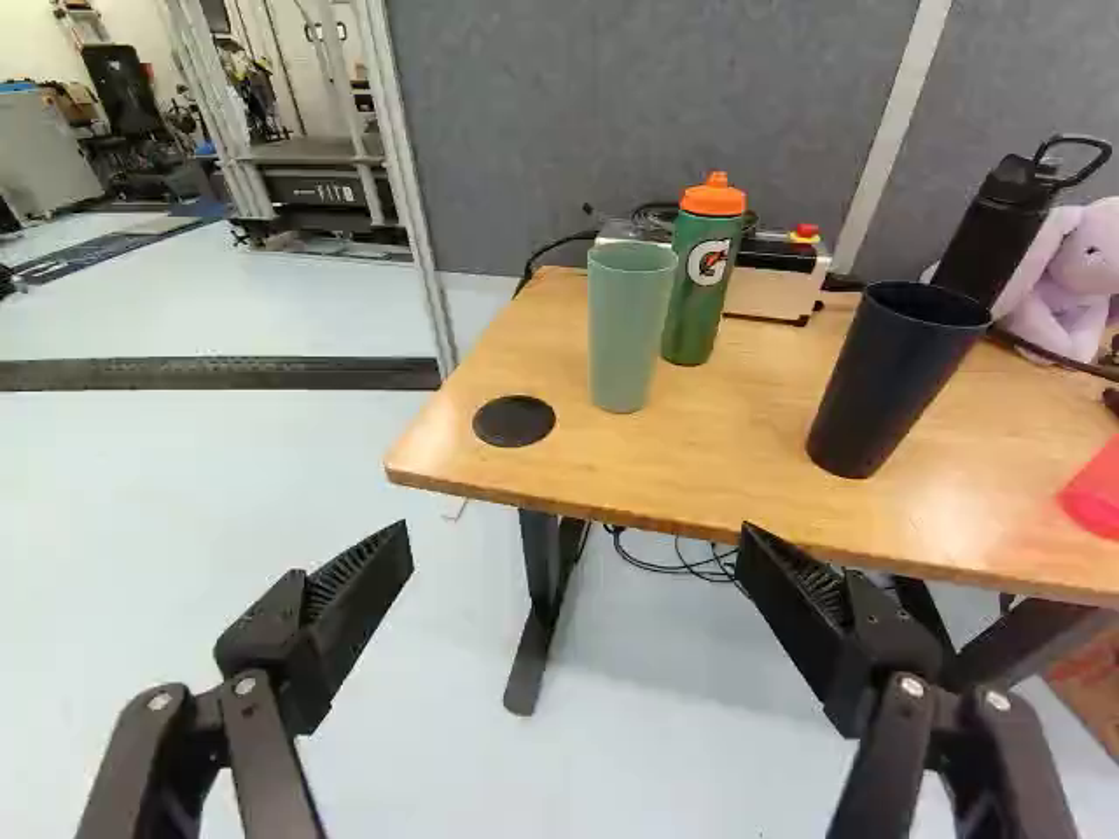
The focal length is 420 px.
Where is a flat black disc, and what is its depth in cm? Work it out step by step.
Location: (516, 422)
Edge pixels: (472, 422), (555, 422)
Span in pixels = 555 - 472 = 83 px
Physical span ≈ 9.3 cm
Distance from the camera = focal length × physical span / span in pixels = 420 × 9.3 / 83 = 47.1 cm
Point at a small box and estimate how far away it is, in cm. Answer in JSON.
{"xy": [770, 289], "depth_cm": 63.1}
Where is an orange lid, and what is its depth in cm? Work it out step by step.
Location: (714, 200)
Edge pixels: (684, 194), (743, 194)
Span in pixels = 743 - 684 = 59 px
Physical span ≈ 6.2 cm
Distance from the camera = focal length × physical span / span in pixels = 420 × 6.2 / 59 = 44.1 cm
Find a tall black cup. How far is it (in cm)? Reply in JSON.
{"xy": [896, 374], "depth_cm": 32.5}
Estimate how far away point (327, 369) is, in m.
1.824
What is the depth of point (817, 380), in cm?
53.8
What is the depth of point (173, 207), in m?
4.040
